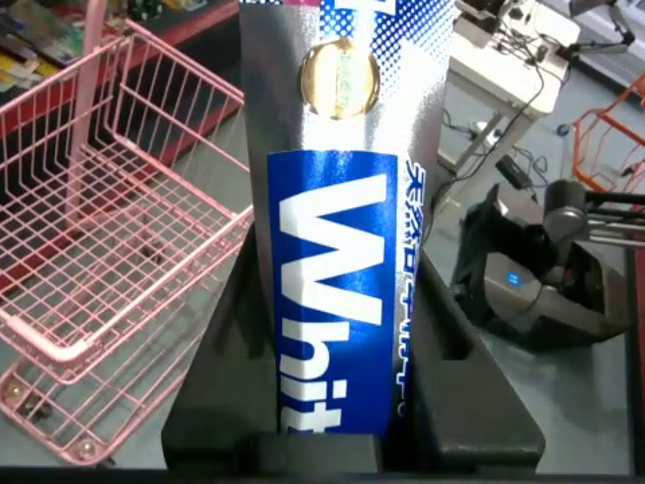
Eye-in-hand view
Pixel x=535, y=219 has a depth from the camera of 170.6 centimeters.
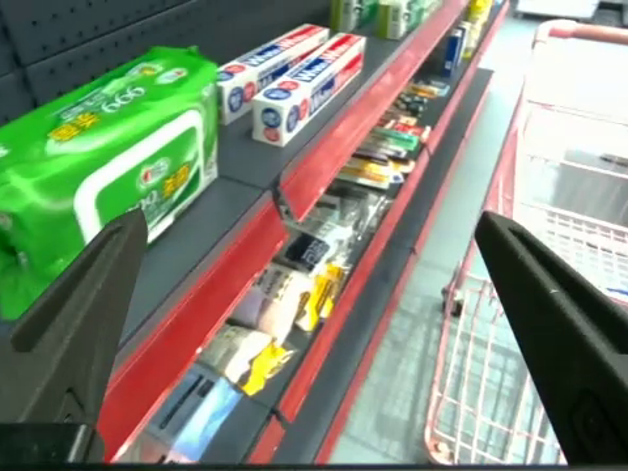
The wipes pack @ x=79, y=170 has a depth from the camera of 23.0 centimeters.
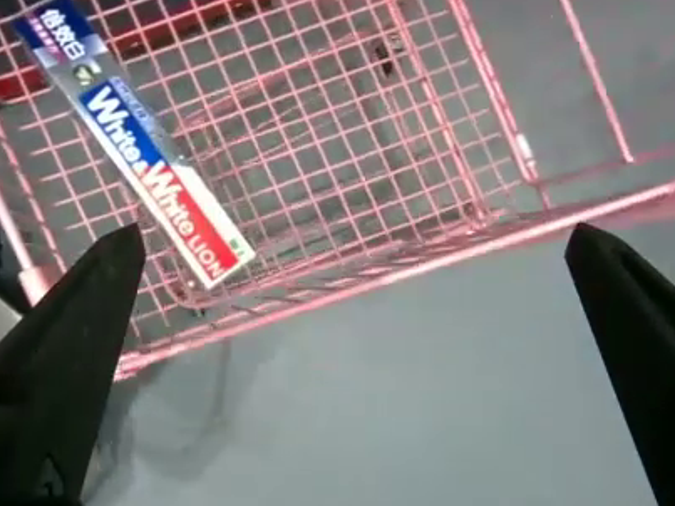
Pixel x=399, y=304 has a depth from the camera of 108.5 centimeters.
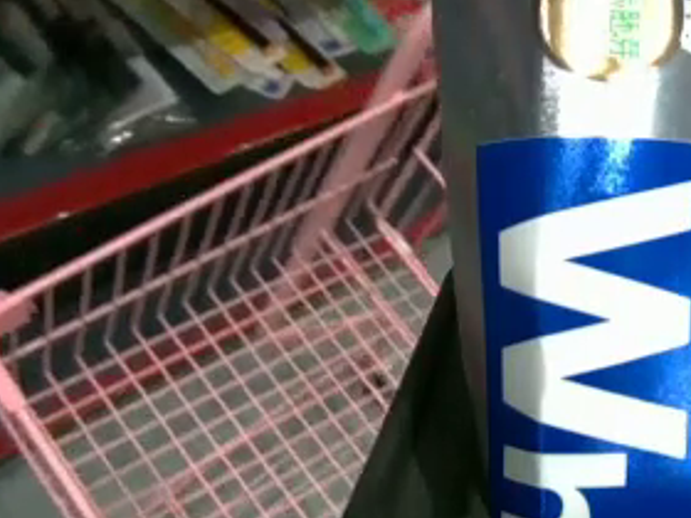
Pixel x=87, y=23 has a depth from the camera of 98.7 centimeters.
